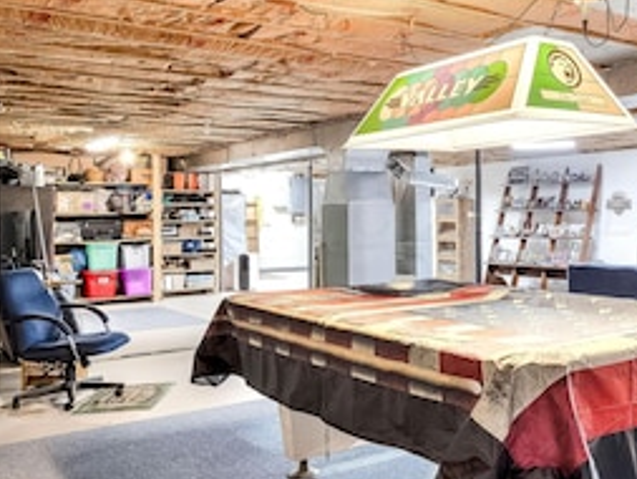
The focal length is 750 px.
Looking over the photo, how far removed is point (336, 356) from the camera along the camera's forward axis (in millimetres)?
2911

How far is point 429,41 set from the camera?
15.0ft

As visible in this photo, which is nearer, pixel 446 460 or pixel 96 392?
pixel 446 460

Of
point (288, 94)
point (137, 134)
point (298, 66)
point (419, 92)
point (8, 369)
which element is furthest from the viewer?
point (137, 134)

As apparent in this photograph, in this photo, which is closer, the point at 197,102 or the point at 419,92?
the point at 419,92

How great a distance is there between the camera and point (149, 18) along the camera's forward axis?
4.21 meters

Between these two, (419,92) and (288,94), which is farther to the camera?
(288,94)

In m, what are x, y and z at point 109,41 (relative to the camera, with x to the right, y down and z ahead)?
(-1.13, -1.14, 4.75)

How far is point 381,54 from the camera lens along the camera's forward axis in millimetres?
4884

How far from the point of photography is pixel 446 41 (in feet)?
14.9

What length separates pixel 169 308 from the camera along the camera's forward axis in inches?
435

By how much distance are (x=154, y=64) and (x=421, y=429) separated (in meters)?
3.72

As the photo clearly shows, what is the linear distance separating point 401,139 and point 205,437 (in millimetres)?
2288

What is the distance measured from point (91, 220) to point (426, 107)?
347 inches

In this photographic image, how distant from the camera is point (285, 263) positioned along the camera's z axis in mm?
15734

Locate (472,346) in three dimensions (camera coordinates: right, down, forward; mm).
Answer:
(478, 331, 2303)

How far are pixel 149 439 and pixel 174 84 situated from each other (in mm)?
2744

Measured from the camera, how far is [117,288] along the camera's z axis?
11.5 metres

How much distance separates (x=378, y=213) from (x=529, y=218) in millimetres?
4554

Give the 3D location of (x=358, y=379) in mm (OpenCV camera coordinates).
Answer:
(161, 497, 2764)

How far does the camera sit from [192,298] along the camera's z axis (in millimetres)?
12055

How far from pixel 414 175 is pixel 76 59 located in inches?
141

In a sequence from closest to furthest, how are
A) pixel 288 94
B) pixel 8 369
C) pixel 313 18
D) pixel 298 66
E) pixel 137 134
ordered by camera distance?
pixel 313 18, pixel 298 66, pixel 288 94, pixel 8 369, pixel 137 134
